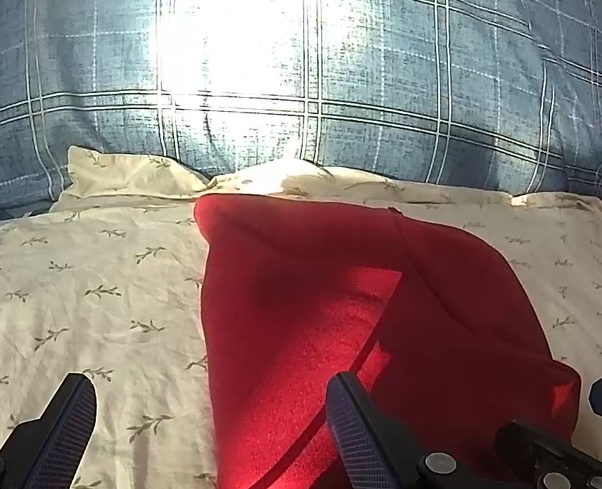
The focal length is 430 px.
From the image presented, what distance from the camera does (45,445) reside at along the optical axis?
6.9 centimetres

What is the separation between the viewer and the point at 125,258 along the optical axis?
313mm

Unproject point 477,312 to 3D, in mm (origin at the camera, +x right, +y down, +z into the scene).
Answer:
(98, 35, 220)

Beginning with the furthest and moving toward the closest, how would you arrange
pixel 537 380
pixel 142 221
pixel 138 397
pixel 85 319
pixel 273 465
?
1. pixel 142 221
2. pixel 85 319
3. pixel 138 397
4. pixel 537 380
5. pixel 273 465

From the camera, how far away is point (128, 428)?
19.9cm

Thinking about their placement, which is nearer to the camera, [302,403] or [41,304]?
[302,403]

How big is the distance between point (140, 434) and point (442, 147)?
1.427ft

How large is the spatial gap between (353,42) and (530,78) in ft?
0.787

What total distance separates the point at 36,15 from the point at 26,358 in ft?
1.210

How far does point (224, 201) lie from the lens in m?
0.287

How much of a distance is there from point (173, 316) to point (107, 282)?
64mm

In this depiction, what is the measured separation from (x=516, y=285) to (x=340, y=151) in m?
0.271

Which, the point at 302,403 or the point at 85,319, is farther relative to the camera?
the point at 85,319

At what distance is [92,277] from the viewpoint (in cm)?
29.3

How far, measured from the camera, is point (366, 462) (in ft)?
0.282

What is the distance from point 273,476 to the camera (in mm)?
147

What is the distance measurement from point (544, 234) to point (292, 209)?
1.011ft

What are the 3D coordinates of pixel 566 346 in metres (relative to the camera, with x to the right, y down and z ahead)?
(0.216, 0.074, 0.287)

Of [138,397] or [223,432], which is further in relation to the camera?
[138,397]

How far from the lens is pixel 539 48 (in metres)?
0.453

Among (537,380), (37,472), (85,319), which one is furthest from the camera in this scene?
(85,319)

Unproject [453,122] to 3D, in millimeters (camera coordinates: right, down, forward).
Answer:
(184, -142, 472)

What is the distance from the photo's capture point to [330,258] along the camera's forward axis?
0.253 metres
